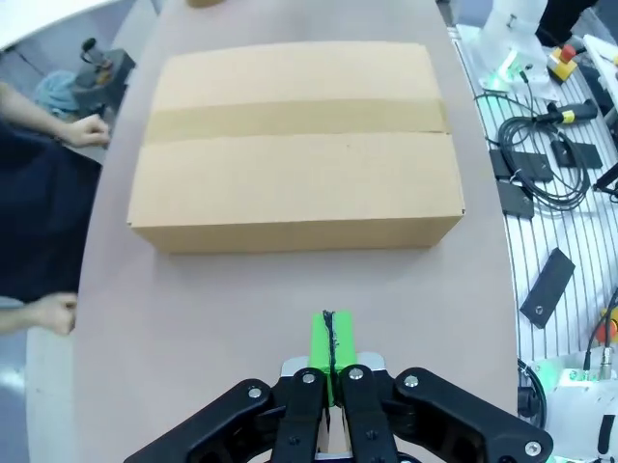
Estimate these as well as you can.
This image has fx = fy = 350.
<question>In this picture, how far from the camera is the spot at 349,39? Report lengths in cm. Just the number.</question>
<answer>55.1</answer>
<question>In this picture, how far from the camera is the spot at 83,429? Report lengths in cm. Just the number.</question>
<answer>35.9</answer>
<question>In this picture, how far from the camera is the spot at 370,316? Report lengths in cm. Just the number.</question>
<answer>40.0</answer>
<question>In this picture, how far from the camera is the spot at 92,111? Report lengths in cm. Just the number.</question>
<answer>131.6</answer>
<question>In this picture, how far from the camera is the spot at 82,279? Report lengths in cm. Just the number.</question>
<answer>42.8</answer>
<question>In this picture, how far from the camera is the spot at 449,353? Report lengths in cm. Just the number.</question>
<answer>38.1</answer>
